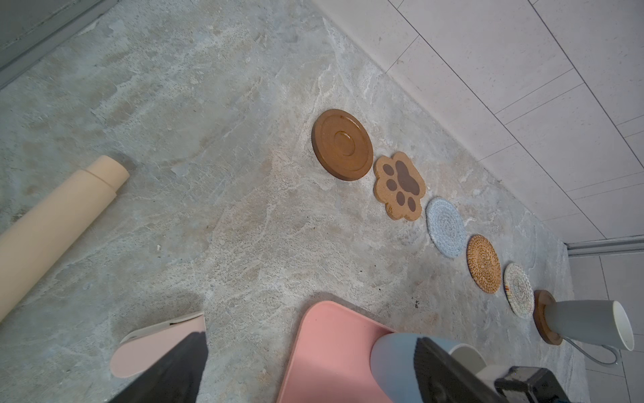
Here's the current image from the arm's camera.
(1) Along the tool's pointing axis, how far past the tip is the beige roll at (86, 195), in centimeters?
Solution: 10.4 centimeters
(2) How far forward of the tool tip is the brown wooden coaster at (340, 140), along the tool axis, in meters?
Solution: 0.298 meters
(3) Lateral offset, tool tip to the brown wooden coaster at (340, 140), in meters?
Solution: 0.042 meters to the right
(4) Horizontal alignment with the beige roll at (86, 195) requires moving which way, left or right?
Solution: left
